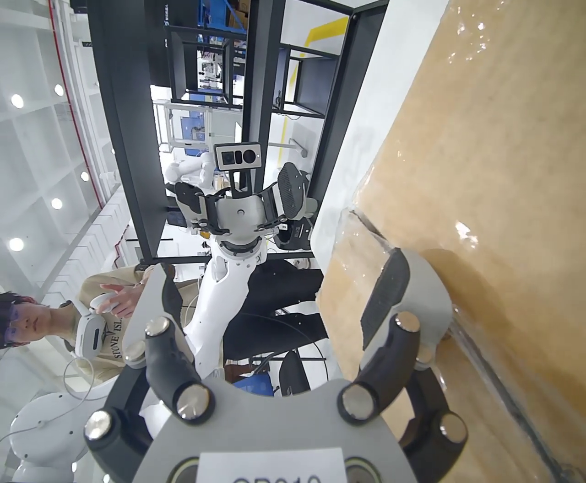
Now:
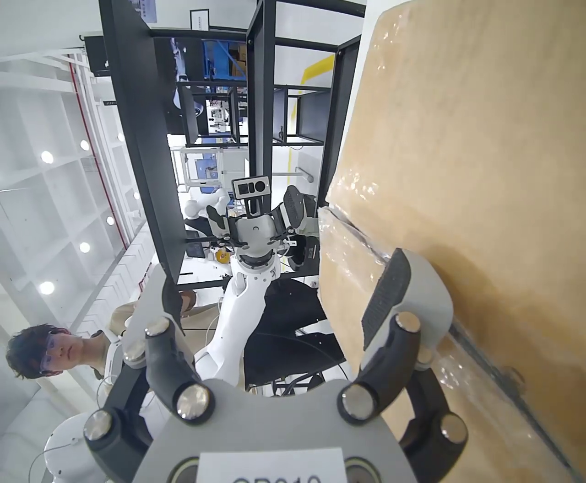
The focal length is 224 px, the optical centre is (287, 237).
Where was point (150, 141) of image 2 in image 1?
[129, 94]
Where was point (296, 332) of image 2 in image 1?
[277, 311]
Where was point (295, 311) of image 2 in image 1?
[278, 291]
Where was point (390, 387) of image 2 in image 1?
on the gripper
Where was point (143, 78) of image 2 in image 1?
[124, 17]
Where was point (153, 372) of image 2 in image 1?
on the gripper
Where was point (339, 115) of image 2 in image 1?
[345, 88]
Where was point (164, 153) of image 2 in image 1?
[144, 109]
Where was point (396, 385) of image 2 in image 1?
on the gripper
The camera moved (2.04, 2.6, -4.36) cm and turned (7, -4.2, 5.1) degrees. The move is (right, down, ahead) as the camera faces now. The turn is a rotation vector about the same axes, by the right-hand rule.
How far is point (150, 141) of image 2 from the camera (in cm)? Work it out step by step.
Same point in image 1: (129, 94)
Lens distortion: too large to triangulate
Estimated depth ~ 57.8 cm
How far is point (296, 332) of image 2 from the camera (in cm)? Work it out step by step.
Same point in image 1: (277, 311)
Lens distortion: small
With the camera's turn undone = (277, 311) rotated by (-7, 4.2, -5.1) degrees = (302, 343)
Disparity in y = 343 - 332 = 11 px
Pixels from centre = 343 - 237 = 106 px
Depth = (focal length * move down - pixels from centre * move ahead) / disparity = (224 * 2.6 - 106 * (-4.36)) / 11 = (582.4 - (-462.16)) / 11 = 1044.56 / 11 = 95.0 cm
